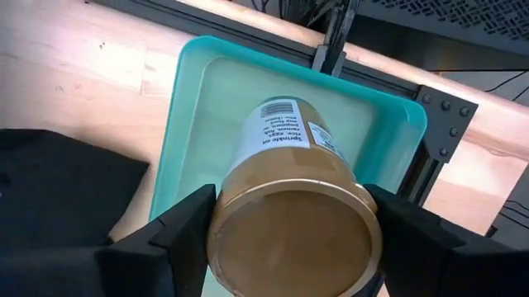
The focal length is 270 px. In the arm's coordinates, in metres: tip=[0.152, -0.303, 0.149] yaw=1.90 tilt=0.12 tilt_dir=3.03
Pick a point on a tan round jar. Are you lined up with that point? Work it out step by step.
Tan round jar: at (289, 190)
Where the gripper would land: (291, 195)
Offset right in the image ≈ -0.004 m
Offset up in the image ≈ 0.013 m
Image right, in the arm's axes = (cos(yaw), sin(yaw)) = (cos(1.90), sin(1.90)) = (-0.323, 0.946)
Image up, in the arm's axes = (-sin(yaw), cos(yaw)) = (-0.946, -0.323)
Move = offset right × image right + offset up × image up = -0.004 × (-0.323, 0.946) + 0.013 × (-0.946, -0.323) = (-0.011, -0.008) m
Goal = tip + move = (0.152, -0.303) + (-0.011, -0.008) = (0.141, -0.311) m
Distance to move = √((-0.011)² + (-0.008)²) = 0.014 m
Lined up (within 0.02 m)? 0.014 < 0.02, so yes
